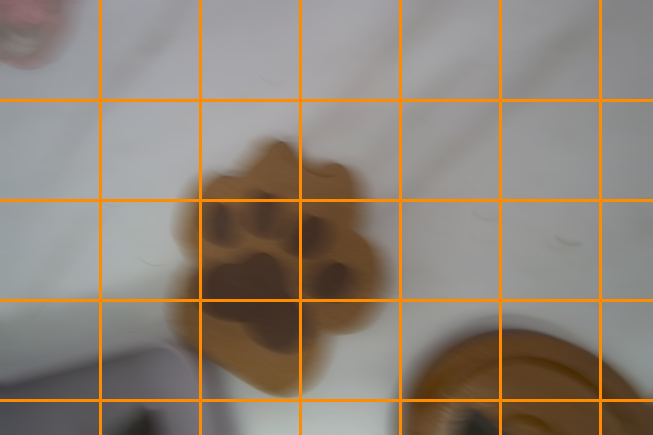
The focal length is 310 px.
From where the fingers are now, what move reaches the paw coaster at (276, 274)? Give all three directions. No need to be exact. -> Seen from the gripper's frame, the fingertips reach the paw coaster at (276, 274) by moving 1cm to the left, 0cm up and 8cm forward.
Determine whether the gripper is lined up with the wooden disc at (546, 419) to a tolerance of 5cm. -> No
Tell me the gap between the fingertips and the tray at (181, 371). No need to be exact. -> Measured at the fingertips, my distance to the tray at (181, 371) is 10cm.
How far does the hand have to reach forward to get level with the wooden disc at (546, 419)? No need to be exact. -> Along the tool axis, the wooden disc at (546, 419) sits beyond the tool tip by 3cm.
